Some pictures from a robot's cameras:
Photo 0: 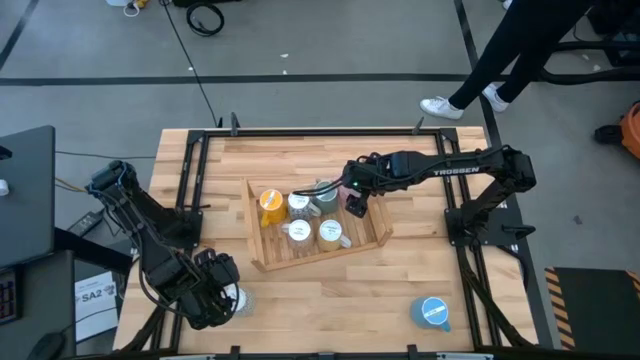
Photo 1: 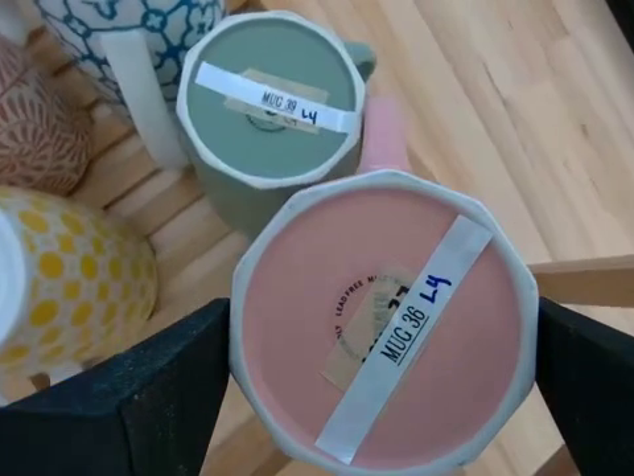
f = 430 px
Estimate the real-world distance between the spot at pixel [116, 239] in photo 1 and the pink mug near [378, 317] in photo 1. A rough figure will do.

That's roughly 6 inches.

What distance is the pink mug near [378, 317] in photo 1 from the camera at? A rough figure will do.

4 inches from the camera.

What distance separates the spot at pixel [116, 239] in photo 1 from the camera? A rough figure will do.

8 inches from the camera.

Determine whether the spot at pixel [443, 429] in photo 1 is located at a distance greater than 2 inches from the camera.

yes

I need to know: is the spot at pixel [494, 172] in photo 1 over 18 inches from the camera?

no

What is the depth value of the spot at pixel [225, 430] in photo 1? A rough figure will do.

Maybe 10 inches.

